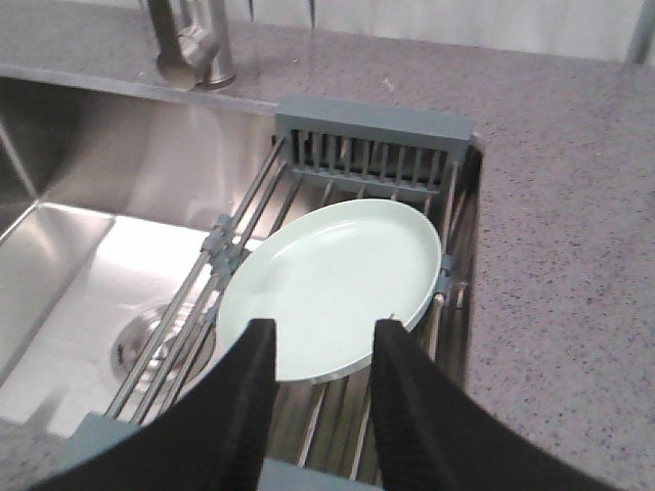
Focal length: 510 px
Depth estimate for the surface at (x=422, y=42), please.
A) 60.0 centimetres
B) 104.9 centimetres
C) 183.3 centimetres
A
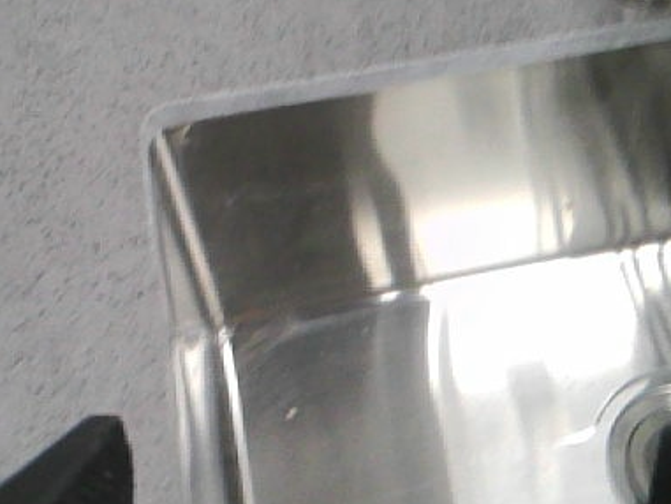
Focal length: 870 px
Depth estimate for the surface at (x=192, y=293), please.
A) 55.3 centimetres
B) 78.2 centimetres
A
